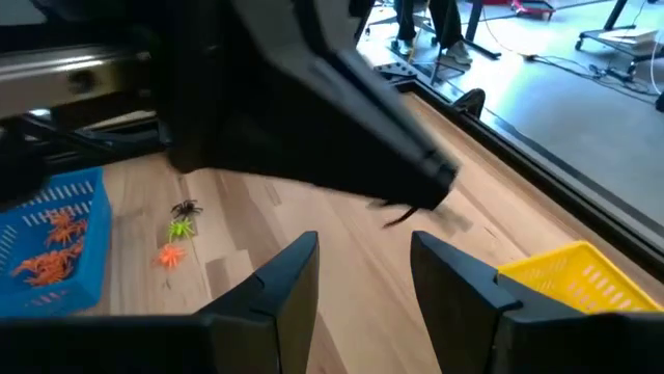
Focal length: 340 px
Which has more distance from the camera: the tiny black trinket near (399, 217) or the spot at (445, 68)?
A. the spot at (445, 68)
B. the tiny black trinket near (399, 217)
A. the spot at (445, 68)
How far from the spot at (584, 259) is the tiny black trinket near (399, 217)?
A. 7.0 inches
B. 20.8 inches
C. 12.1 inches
A. 7.0 inches
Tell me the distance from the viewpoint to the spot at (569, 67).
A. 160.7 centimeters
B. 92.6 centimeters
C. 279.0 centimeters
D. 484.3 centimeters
C. 279.0 centimeters
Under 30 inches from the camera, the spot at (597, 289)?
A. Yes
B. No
A. Yes
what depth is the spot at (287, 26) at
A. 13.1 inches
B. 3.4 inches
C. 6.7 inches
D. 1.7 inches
B. 3.4 inches
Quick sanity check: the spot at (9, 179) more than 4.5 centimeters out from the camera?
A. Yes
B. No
A. Yes
